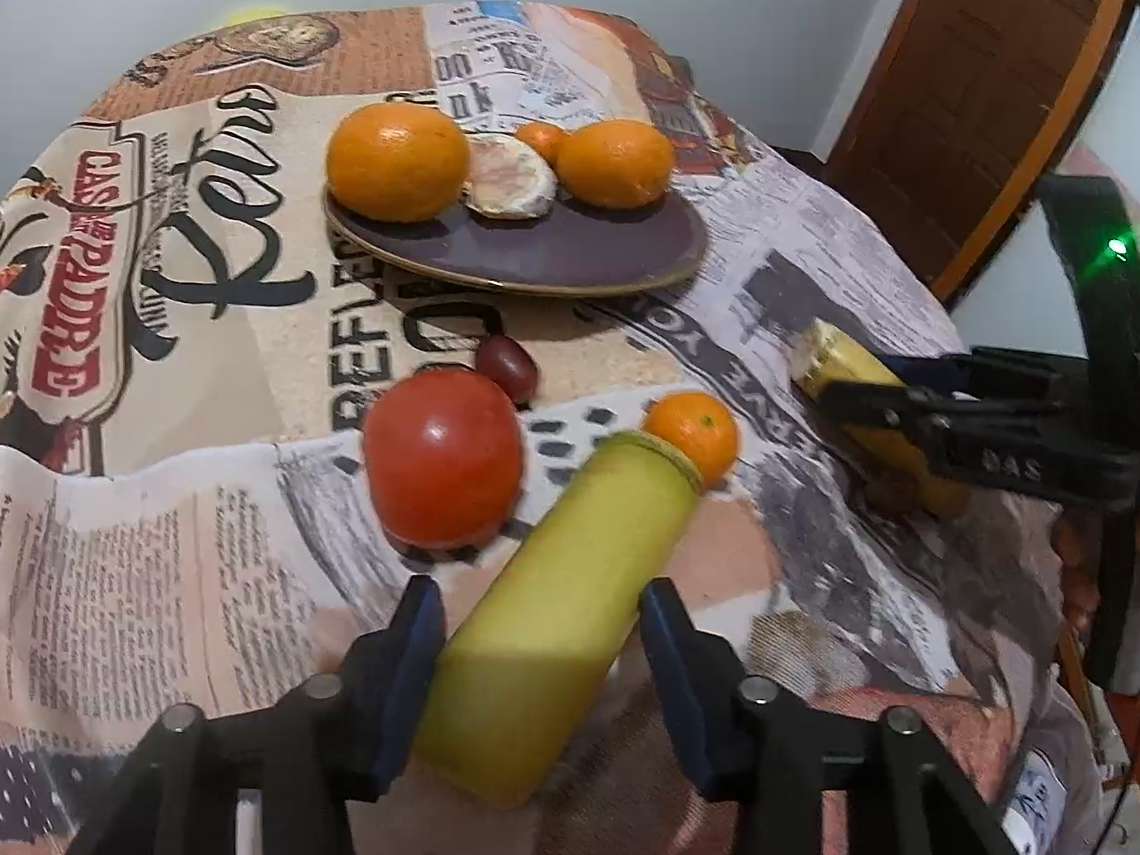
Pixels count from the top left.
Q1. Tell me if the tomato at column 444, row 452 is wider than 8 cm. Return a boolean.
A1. False

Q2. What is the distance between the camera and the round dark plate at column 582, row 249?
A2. 229 mm from the camera.

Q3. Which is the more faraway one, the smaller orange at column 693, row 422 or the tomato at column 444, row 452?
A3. The smaller orange, I'd say.

